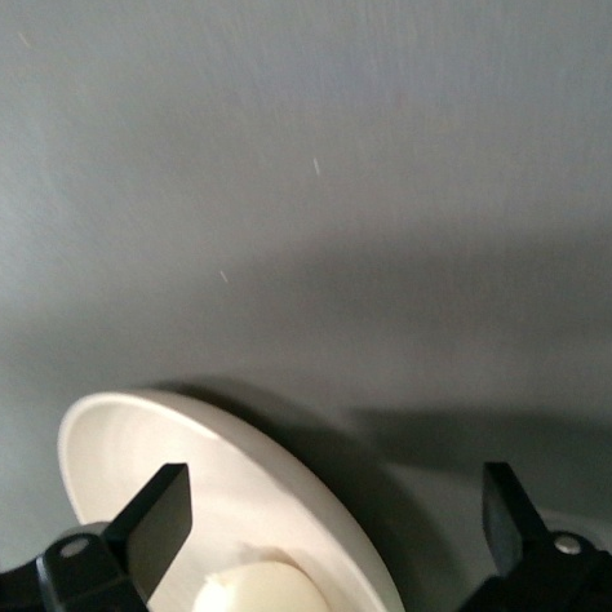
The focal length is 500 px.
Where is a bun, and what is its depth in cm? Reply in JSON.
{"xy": [260, 593], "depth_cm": 20.4}
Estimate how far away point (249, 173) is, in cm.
15.4
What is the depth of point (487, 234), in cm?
12.7
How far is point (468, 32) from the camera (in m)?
0.110
